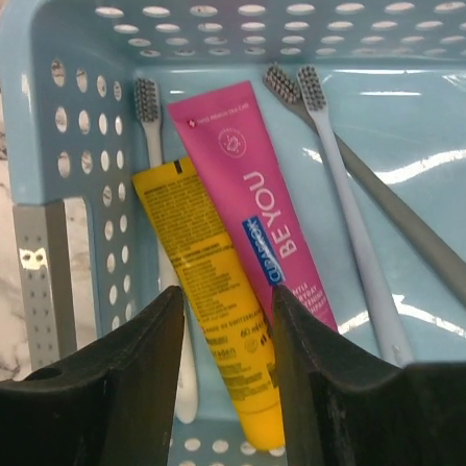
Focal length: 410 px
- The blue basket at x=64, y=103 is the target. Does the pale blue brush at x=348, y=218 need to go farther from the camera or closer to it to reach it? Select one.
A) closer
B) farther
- A
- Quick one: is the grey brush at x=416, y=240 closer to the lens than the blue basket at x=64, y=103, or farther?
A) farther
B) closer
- A
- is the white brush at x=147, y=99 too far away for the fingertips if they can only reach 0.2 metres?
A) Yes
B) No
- B
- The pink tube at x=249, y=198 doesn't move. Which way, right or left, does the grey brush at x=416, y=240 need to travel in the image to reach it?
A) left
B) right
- A
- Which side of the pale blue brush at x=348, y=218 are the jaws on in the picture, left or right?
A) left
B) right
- A
